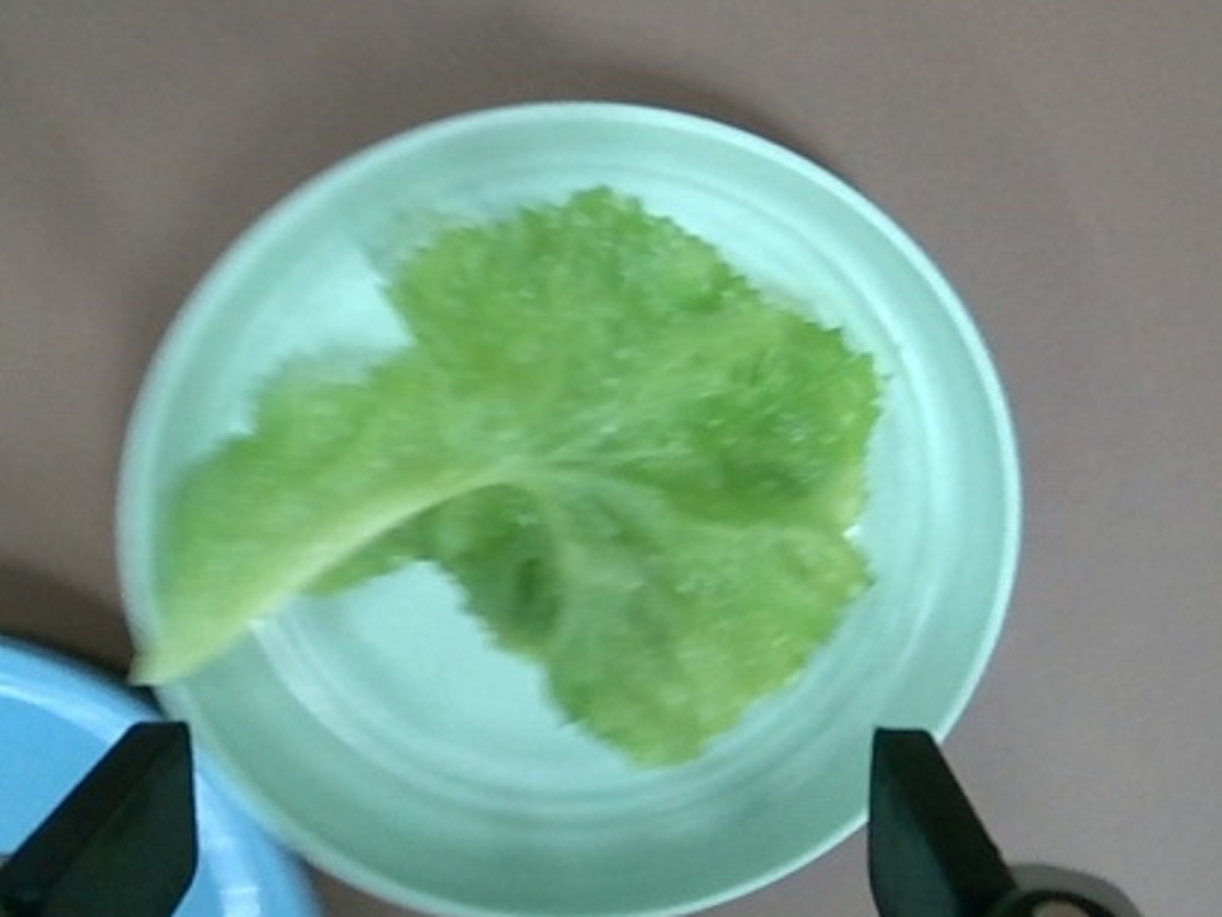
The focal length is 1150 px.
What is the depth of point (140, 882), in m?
0.135
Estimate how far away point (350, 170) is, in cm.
23.0
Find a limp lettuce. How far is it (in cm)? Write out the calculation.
Position in the image: (611, 436)
Opposite edges: (256, 416), (857, 514)
Size in pixels = √((857 − 256)² + (514 − 416)²) = 609 px
Real size ≈ 14.0 cm
Distance = focal length × real size ÷ size in pixels = 1150 × 14.0 ÷ 609 = 26.4 cm
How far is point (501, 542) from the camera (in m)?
0.266
